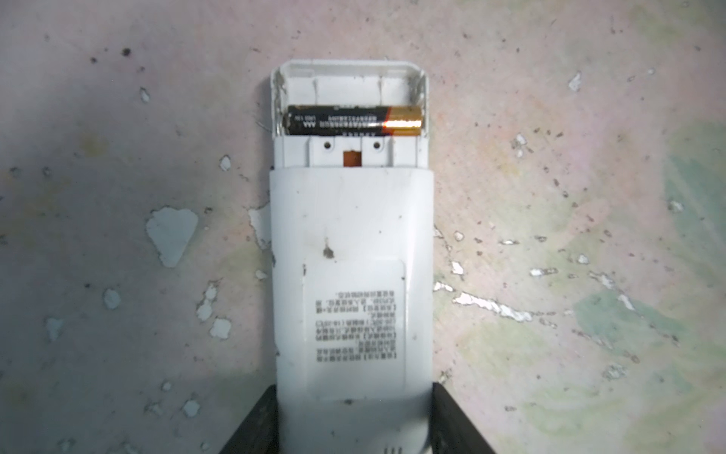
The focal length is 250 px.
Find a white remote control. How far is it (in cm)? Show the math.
Location: (352, 243)
Endpoints: (272, 256), (432, 256)
Span in the image = 432 - 272 = 160 px
Real span ≈ 5.2 cm
Depth = focal length * real span / span in the image = 250 * 5.2 / 160 = 8.1 cm
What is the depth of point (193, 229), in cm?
9.5
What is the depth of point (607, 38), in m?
0.099
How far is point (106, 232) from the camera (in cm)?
9.4
